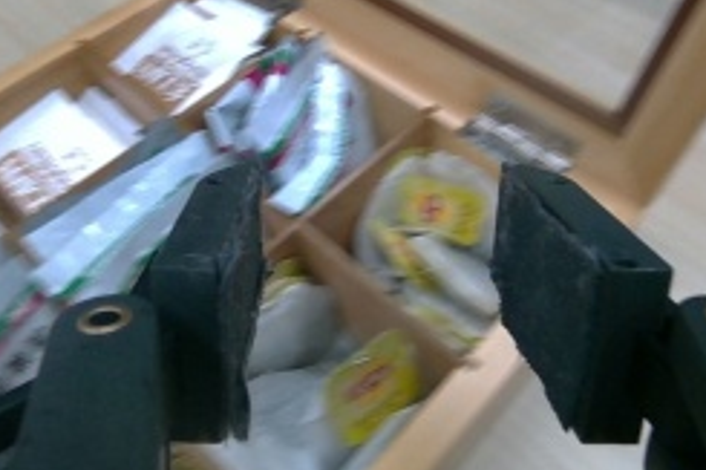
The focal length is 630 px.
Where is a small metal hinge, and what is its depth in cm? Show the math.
Position in the image: (505, 131)
Endpoints: (480, 116), (570, 169)
Apparent size = √((570 − 480)² + (169 − 116)²) = 104 px
Actual size ≈ 3.7 cm
Distance from the camera = focal length × actual size / apparent size = 630 × 3.7 / 104 = 22.4 cm
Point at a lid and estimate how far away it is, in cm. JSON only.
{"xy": [557, 33], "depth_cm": 37.2}
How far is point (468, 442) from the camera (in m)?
0.196
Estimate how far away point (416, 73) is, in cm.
24.9
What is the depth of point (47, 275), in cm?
19.2
